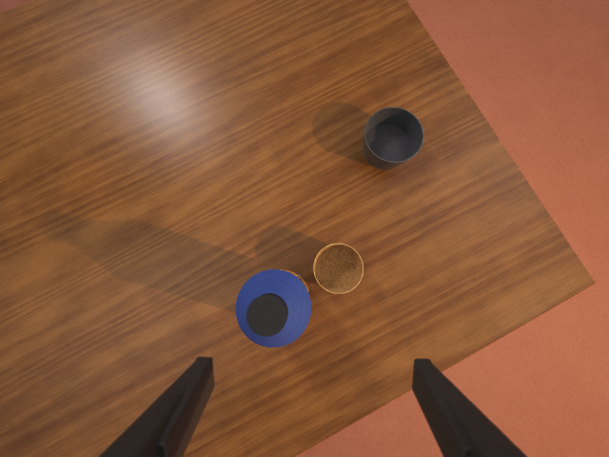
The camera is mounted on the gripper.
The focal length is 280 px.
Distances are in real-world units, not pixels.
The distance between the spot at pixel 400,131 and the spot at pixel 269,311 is 29.8 cm.
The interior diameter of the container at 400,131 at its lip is 7.0 cm.
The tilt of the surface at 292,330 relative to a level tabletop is 54 deg.
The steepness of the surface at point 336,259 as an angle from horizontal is 0 deg.
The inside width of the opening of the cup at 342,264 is 5.4 cm.
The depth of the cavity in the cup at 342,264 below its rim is 3.3 cm.
